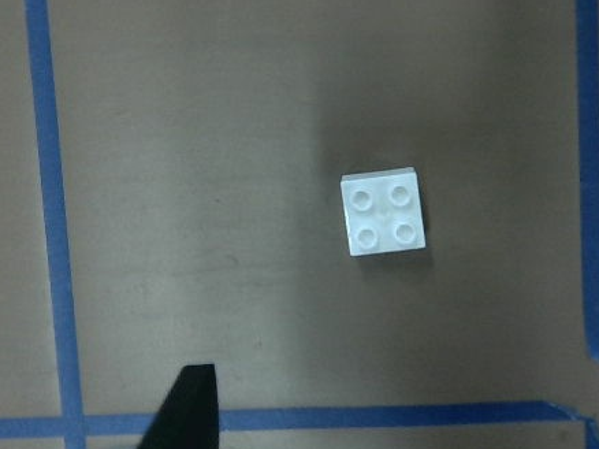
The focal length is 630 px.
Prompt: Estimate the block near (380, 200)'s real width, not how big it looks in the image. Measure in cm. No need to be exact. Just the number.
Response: 3

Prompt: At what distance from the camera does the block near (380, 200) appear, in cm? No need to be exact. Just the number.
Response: 26

